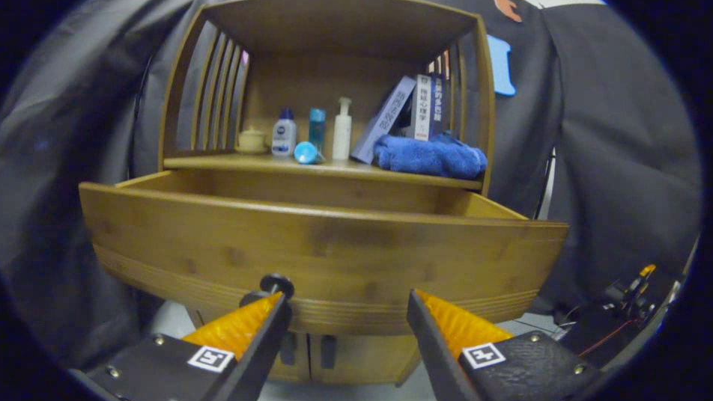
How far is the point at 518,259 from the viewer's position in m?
0.18

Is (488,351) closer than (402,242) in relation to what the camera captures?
Yes

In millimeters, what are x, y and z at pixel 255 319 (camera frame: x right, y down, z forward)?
(-52, 72, 106)

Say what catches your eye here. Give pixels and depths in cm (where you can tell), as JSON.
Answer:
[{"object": "blue towel", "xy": [431, 156], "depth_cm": 34.6}, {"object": "countertop", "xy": [225, 162], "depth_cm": 34.0}, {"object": "small jar", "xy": [252, 141], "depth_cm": 56.1}, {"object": "drawer", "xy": [322, 240], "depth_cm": 16.9}, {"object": "cabinet", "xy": [329, 356]}]

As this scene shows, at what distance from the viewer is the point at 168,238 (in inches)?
6.64

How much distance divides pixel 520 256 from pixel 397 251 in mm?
122

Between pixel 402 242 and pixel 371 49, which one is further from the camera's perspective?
pixel 371 49

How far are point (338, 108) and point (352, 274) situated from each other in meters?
0.60

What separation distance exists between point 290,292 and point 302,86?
65.5 centimetres

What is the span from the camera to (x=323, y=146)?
0.66 metres

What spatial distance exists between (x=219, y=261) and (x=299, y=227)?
0.273 ft

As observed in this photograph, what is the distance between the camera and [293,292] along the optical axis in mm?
181

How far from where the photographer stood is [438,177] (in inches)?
14.04

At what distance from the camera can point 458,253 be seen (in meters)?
0.18

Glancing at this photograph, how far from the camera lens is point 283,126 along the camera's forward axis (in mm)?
569

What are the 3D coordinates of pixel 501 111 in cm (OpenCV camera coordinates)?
(52.8, -37.5, 72.2)

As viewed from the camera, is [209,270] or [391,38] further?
[391,38]

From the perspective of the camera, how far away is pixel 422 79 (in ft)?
1.60
